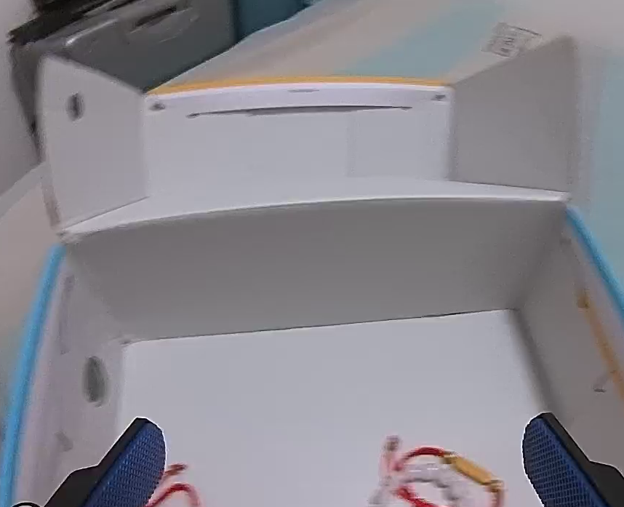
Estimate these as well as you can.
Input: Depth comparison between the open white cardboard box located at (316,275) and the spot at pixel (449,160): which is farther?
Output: the spot at pixel (449,160)
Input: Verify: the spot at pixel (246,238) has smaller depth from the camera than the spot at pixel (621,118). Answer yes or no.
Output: yes
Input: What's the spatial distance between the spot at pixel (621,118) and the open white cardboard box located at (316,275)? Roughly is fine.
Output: 75 cm
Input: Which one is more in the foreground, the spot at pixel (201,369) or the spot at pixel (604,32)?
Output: the spot at pixel (201,369)
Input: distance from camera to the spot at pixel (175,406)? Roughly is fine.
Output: 30 cm
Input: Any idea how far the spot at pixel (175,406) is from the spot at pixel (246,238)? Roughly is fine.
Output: 13 cm
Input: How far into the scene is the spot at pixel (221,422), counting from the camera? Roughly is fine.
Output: 29 cm
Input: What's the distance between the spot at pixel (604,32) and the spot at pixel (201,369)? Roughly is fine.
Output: 125 cm
